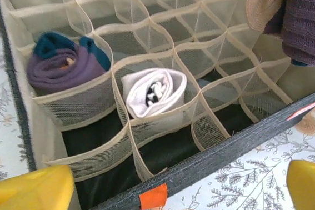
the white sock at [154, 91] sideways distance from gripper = 2.2 centimeters to the left
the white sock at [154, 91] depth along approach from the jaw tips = 13.0 centimeters
